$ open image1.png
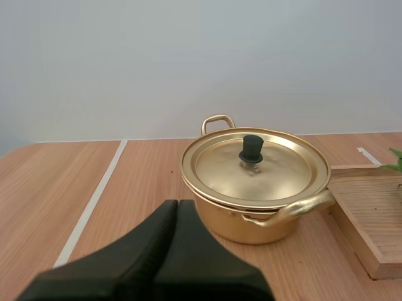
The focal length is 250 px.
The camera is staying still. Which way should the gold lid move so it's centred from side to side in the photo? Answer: left
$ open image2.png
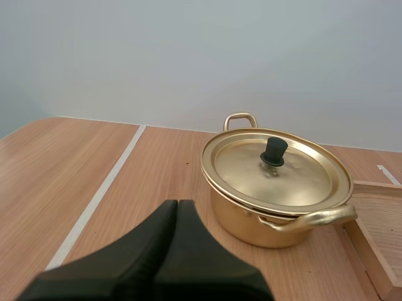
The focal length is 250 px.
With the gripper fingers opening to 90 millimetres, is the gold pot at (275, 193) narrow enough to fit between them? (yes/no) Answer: no
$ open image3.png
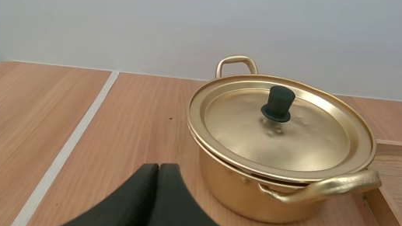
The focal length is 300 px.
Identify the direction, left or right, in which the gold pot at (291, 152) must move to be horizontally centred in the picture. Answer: left
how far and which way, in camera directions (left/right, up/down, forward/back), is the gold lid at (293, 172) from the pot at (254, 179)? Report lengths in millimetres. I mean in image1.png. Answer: 45 millimetres to the right, then 6 millimetres up, then 11 millimetres forward
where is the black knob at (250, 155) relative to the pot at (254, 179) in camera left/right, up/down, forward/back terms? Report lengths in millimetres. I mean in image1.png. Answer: 1 millimetre to the left, then 24 millimetres up, then 22 millimetres forward
